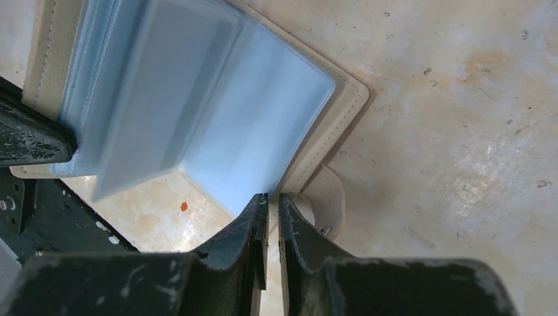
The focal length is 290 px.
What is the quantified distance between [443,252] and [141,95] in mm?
148

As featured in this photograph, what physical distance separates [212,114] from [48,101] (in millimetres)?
72

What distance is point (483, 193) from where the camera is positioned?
0.115m

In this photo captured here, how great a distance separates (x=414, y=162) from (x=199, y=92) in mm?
108

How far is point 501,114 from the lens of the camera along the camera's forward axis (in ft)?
0.352

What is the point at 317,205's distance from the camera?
144 millimetres

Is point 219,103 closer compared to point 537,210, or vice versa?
point 537,210

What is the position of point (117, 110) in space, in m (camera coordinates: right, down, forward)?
(-0.067, -0.020, 0.116)

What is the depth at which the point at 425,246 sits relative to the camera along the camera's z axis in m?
0.129

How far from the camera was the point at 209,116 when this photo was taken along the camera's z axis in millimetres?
158

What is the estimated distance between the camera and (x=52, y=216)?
0.250 meters

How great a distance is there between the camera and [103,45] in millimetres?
99

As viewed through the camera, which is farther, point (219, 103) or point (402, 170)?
point (219, 103)

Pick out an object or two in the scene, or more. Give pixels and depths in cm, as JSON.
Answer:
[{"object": "loose sleeve page", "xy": [164, 85], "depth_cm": 12.5}]

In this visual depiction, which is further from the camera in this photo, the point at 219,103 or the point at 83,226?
the point at 83,226

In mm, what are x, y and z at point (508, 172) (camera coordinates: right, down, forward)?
(90, 5, 110)

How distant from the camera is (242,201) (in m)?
0.162
